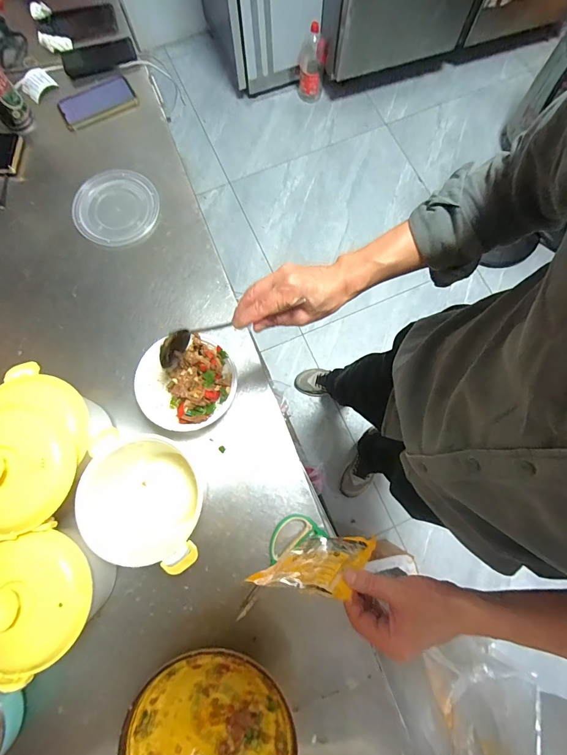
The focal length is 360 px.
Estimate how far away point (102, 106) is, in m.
0.779
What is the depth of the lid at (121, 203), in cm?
73.2
